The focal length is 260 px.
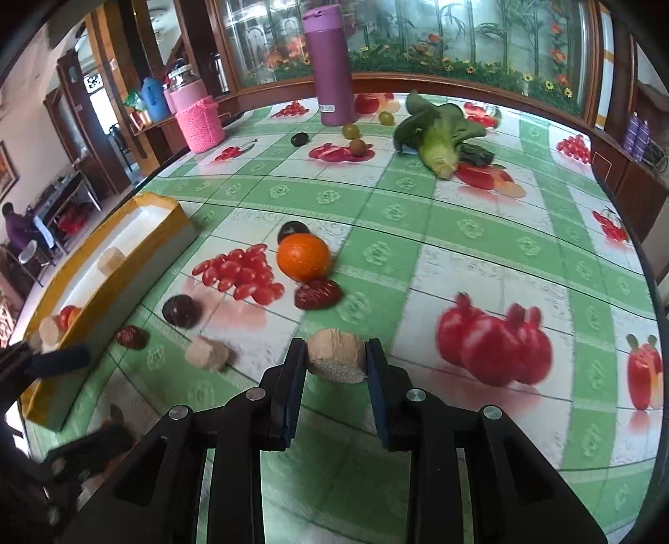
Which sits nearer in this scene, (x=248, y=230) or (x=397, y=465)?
(x=397, y=465)

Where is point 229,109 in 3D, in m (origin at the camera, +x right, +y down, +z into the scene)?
(-0.578, -0.956, 1.134)

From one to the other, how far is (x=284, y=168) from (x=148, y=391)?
27.7 cm

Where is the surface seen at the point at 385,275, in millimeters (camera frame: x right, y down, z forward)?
(36, -3, 175)

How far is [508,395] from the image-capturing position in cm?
11.2

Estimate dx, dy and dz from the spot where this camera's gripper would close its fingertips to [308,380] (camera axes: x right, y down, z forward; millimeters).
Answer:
(-15, 21, 9)

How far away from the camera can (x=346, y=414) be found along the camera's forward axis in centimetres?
12.4

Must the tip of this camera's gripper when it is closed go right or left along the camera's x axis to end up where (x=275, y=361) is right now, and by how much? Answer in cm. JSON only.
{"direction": "left", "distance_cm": 3.5}

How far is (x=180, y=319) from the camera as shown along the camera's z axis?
0.526ft

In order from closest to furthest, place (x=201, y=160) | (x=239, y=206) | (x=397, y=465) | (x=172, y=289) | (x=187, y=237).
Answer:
(x=397, y=465) < (x=172, y=289) < (x=187, y=237) < (x=239, y=206) < (x=201, y=160)

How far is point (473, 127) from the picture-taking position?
0.774 ft

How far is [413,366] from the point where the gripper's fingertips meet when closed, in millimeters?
47

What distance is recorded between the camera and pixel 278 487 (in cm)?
10.1

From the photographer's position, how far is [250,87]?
3.499ft

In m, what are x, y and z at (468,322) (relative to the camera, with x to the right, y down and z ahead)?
(0.086, 0.027, 0.145)

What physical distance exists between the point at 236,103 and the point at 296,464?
156.7 cm

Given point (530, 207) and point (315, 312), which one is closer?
point (315, 312)

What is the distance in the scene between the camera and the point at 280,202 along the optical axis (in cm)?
24.7

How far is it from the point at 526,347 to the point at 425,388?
7.5 cm

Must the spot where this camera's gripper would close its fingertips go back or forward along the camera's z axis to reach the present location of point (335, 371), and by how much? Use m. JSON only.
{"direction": "back", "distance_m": 0.020}

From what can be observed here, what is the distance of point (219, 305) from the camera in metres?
0.18

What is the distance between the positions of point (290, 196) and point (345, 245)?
9.5cm

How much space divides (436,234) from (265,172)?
21.8 cm

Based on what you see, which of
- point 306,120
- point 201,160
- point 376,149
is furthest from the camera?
point 306,120

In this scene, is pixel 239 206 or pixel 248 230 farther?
pixel 239 206

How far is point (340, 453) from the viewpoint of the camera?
0.364 feet

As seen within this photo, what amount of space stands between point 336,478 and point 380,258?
146mm
